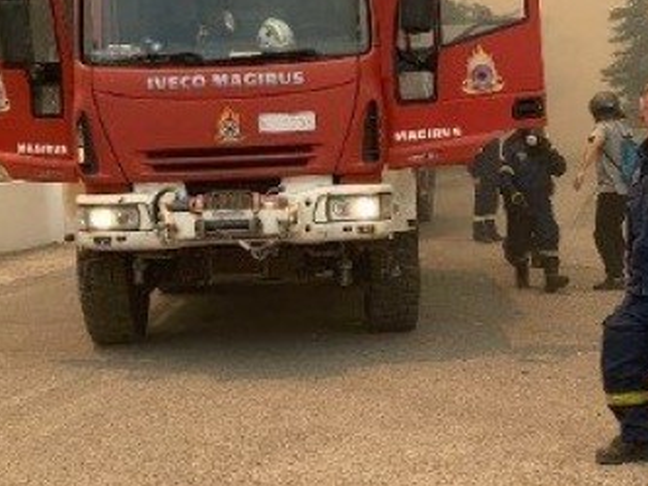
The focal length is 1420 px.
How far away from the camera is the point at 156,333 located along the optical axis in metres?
10.6

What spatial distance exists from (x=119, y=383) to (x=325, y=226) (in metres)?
1.62

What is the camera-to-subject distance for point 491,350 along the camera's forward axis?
29.6 feet

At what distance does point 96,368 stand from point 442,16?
326 centimetres

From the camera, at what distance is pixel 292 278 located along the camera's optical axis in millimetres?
9412

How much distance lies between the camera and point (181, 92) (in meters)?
8.93

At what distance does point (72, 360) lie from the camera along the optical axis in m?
9.31

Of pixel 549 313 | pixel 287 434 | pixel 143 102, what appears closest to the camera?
pixel 287 434

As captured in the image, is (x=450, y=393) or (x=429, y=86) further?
(x=429, y=86)

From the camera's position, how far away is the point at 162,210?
883cm

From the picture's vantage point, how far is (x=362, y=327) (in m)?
10.3

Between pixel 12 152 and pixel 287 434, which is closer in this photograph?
pixel 287 434

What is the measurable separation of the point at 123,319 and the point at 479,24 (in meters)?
3.13

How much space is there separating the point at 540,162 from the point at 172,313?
337 cm

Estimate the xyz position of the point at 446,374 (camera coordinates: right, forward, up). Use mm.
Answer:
(703, 8134, -753)

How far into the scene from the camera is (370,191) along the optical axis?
8.88 metres

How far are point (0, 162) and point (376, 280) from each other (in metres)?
2.74

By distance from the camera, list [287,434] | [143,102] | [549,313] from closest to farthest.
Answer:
1. [287,434]
2. [143,102]
3. [549,313]

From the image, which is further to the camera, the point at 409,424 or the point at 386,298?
the point at 386,298

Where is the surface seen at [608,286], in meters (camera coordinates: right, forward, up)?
(2.48, 12.36, -0.38)

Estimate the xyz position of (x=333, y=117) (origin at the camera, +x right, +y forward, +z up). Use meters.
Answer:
(0.06, 8.94, 0.79)

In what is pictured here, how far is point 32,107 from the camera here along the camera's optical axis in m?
9.83

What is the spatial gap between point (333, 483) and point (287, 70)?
3.94 metres
